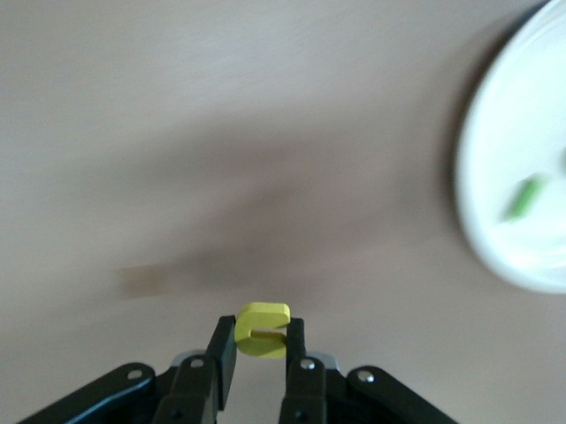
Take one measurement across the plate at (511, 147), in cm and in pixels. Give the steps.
Physical size ≈ 14.9 cm
Edge pixels: (510, 41), (510, 281)
Size in the image = 281 − 41 = 240 px
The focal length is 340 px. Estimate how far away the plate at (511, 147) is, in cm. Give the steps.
Distance = focal length × physical size ÷ size in the image = 340 × 14.9 ÷ 240 = 21.1 cm
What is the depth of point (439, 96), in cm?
21.3
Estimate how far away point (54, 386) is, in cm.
25.3
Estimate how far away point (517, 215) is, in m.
0.236
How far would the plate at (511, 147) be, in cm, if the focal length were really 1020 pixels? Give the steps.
Distance = focal length × physical size ÷ size in the image = 1020 × 14.9 ÷ 240 = 63.3 cm
